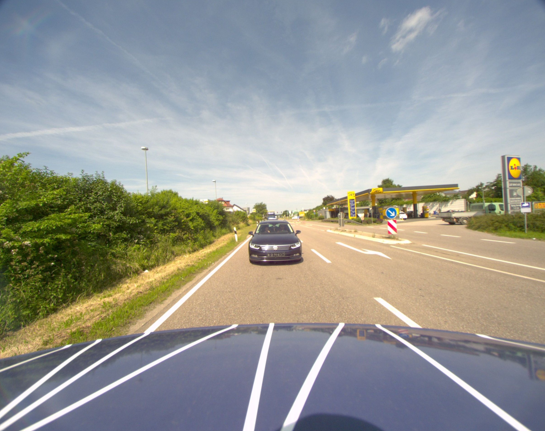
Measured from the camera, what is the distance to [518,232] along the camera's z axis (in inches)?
513

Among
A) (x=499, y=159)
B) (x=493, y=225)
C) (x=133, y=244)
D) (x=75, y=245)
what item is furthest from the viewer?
(x=499, y=159)

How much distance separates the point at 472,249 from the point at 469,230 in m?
11.2

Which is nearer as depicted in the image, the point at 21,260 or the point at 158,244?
the point at 21,260

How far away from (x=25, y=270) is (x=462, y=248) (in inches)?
592

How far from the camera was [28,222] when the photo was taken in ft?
16.4

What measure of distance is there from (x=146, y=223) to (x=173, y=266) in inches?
132

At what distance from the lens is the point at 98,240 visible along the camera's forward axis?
8.24 metres

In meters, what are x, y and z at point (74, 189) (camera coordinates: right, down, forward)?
(-7.84, -1.03, 8.19)

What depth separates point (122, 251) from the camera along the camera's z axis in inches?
298

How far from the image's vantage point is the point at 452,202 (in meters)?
48.9

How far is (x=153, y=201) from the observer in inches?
496

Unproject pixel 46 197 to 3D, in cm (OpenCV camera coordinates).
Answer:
(-654, -52, 598)

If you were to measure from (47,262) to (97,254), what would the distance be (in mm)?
1966

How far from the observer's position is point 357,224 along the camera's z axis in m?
30.8

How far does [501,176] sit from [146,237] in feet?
88.4

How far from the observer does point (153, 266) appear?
866 centimetres

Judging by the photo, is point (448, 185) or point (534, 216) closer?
point (534, 216)

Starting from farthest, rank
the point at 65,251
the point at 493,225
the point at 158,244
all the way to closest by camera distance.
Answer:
the point at 493,225, the point at 158,244, the point at 65,251

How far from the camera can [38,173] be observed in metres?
7.42

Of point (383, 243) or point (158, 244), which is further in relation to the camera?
point (383, 243)

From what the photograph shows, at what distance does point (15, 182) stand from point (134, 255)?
13.0ft

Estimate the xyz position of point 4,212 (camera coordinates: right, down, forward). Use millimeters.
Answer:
(-5789, -58, 4456)
